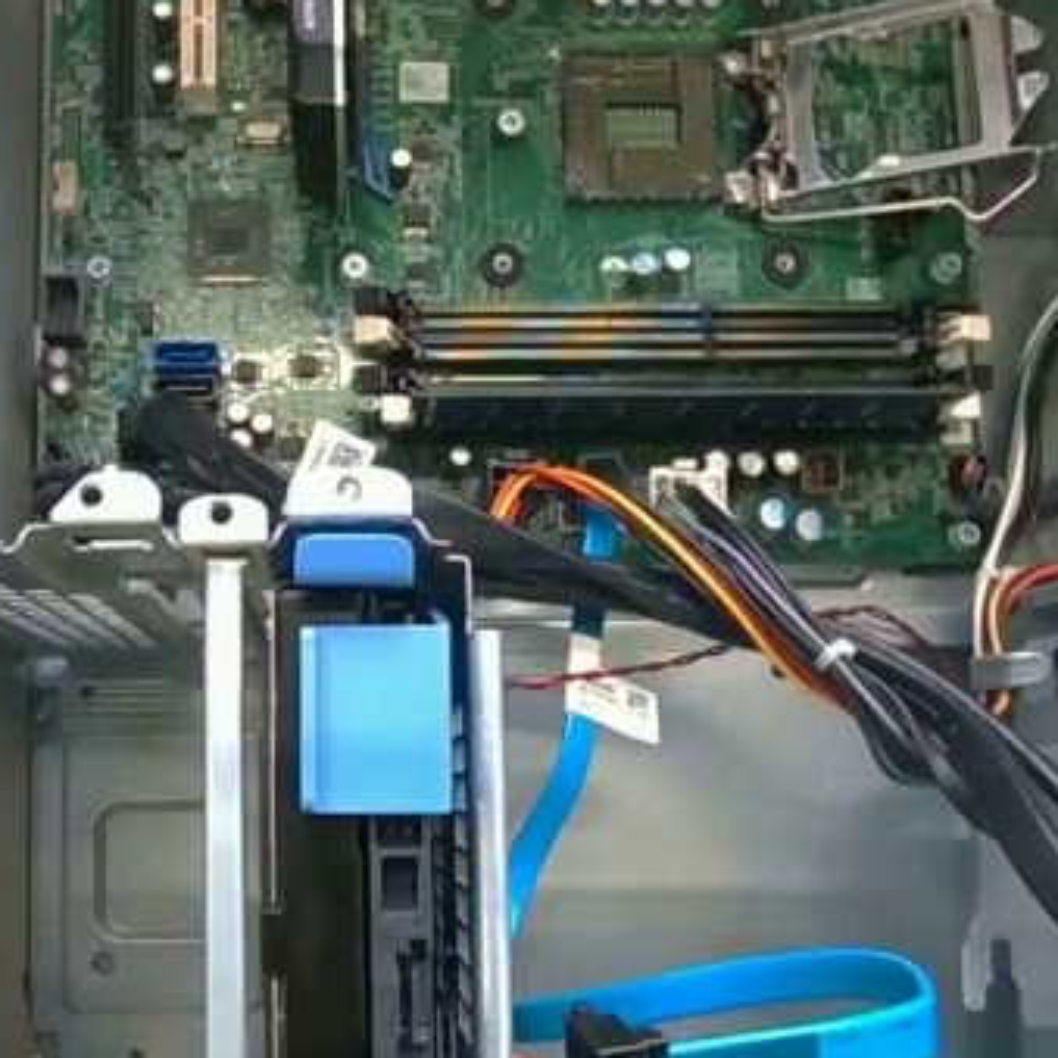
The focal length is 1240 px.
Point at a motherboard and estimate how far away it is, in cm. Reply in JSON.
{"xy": [401, 154], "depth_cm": 31.8}
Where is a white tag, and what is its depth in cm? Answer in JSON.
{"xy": [616, 703], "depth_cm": 27.1}
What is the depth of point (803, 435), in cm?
32.1
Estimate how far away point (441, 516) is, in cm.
24.9
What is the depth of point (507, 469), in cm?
30.1
